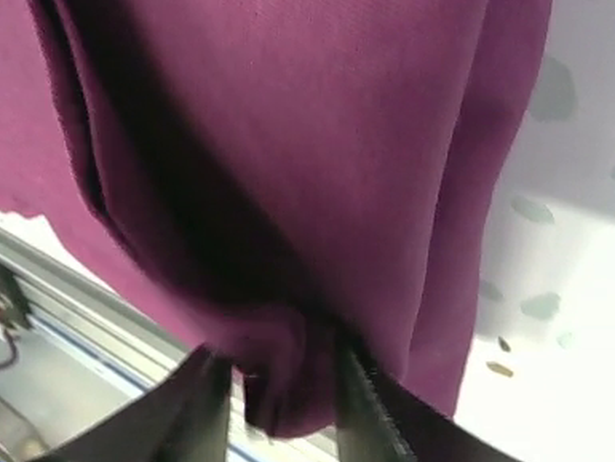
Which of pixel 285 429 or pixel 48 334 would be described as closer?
pixel 285 429

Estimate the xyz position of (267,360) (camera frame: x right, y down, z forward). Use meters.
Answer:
(-0.009, 0.028, 0.136)

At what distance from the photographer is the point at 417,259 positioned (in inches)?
4.50

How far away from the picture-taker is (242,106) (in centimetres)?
10.6

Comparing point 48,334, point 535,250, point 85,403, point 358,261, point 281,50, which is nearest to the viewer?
point 281,50

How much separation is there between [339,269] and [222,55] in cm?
4.5

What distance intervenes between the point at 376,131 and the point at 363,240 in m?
0.023

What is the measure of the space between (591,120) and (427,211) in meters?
0.064

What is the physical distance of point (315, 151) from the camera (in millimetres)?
102

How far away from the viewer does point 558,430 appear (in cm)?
21.4

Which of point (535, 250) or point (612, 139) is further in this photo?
point (535, 250)

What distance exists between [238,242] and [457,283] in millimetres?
52

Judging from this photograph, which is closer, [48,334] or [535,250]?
[535,250]

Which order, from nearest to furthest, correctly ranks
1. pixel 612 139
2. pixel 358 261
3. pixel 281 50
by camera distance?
1. pixel 281 50
2. pixel 358 261
3. pixel 612 139

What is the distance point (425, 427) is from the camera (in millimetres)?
89

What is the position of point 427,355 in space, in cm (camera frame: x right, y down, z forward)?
(3.0, 3.1, 15.7)

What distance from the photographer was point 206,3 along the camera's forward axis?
95 mm

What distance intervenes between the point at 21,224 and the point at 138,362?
4.79 inches

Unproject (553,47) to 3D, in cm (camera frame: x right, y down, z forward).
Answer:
(5.4, -4.0, 14.3)

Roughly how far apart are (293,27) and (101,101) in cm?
4.4

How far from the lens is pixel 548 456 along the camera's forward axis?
22.4 centimetres

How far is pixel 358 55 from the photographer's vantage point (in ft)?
0.286

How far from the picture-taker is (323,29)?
86mm
